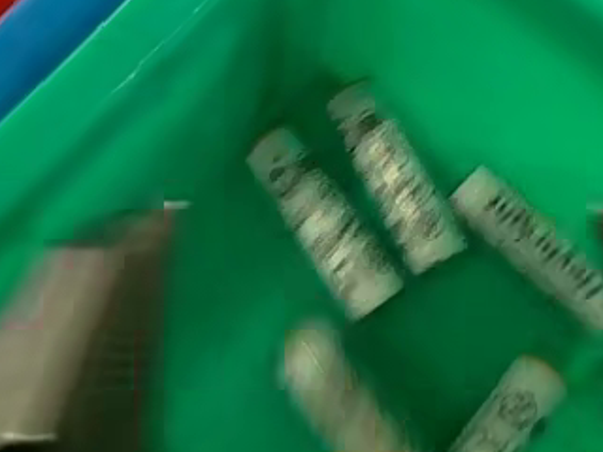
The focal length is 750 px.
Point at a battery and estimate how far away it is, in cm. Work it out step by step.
Location: (421, 221)
Opposite edges: (349, 86), (441, 261)
Size in pixels = sqrt((441 - 349)^2 + (261 - 86)^2) = 198 px
Real size ≈ 5.1 cm
Distance = focal length * real size / size in pixels = 750 * 5.1 / 198 = 19.3 cm
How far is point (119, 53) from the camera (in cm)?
12.0
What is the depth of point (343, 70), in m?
0.199
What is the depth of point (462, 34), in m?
0.155
